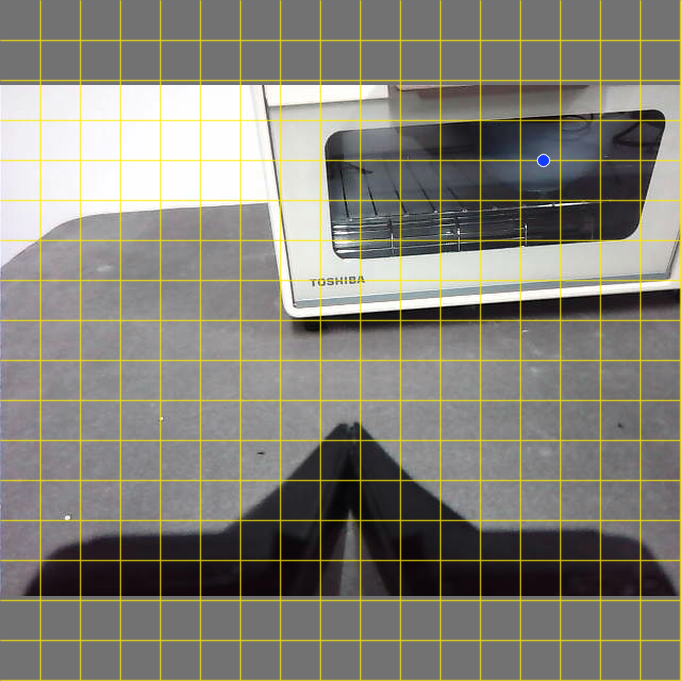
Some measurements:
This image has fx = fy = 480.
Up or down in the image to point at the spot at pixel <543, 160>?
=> up
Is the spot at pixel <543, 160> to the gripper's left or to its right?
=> right
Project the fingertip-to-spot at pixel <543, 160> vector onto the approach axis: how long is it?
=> 0.233m
